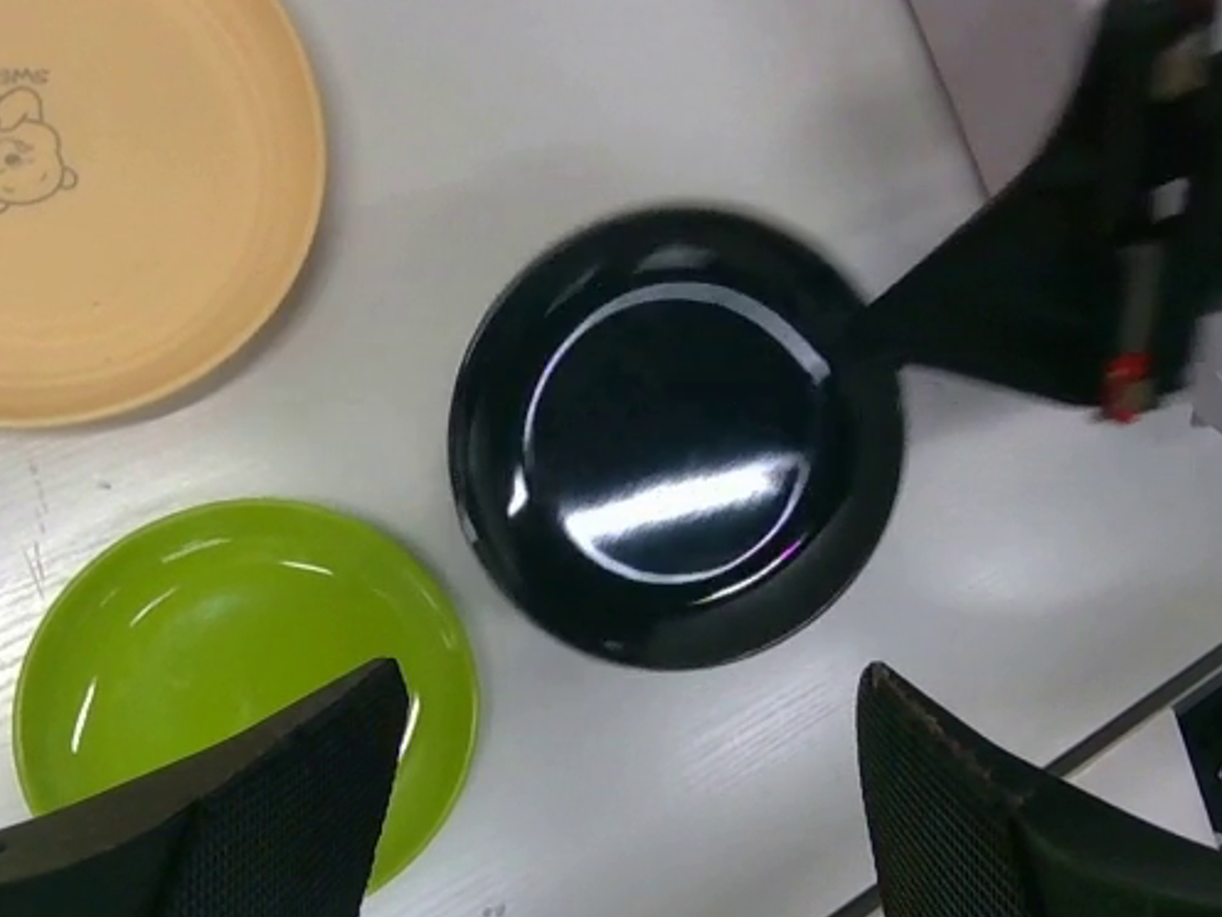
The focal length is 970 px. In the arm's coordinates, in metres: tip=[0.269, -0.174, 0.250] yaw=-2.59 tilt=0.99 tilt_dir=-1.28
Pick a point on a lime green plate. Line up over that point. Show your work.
Lime green plate: at (232, 607)
Where the gripper would land: (421, 645)
Offset right in the image ≈ -0.067 m
Offset up in the image ≈ 0.014 m
Image right, in the arm's axes = (cos(yaw), sin(yaw)) = (cos(-2.59), sin(-2.59)) = (-0.852, -0.524)
Image up, in the arm's axes = (-sin(yaw), cos(yaw)) = (0.524, -0.852)
Move = offset right × image right + offset up × image up = -0.067 × (-0.852, -0.524) + 0.014 × (0.524, -0.852) = (0.064, 0.023) m
Goal = tip + move = (0.269, -0.174) + (0.064, 0.023) = (0.333, -0.151) m
Length of the move = √(0.064² + 0.023²) = 0.068 m
Already lined up (within 0.02 m)? 0.068 ≥ 0.02, so no
